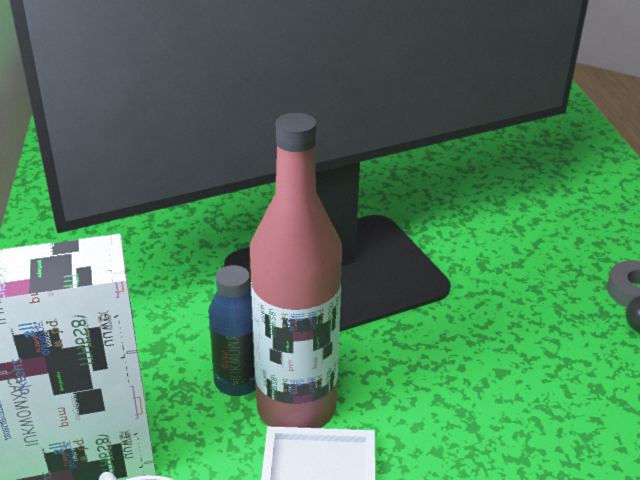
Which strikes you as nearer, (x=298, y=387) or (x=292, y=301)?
(x=292, y=301)

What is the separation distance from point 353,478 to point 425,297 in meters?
0.252

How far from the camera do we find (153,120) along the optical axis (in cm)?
76.3

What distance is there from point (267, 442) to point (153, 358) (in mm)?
168

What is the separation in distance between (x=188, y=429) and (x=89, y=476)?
101 mm

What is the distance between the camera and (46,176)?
748 mm

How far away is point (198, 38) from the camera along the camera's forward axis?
739mm

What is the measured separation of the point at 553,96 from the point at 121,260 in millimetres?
550

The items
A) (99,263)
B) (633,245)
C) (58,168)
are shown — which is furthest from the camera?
(633,245)

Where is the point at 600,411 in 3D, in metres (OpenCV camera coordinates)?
(0.266, 0.162, 0.818)

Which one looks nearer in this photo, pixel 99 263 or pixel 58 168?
pixel 99 263

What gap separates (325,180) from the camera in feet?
2.950

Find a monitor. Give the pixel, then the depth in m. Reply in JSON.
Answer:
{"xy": [247, 64], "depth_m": 0.773}

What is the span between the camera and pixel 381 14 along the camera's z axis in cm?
80.7

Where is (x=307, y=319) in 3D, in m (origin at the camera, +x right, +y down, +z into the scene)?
(-0.010, 0.065, 0.709)

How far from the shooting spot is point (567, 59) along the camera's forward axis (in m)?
0.942

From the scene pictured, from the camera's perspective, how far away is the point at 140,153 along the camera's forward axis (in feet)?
2.543

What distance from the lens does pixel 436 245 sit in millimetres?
1029
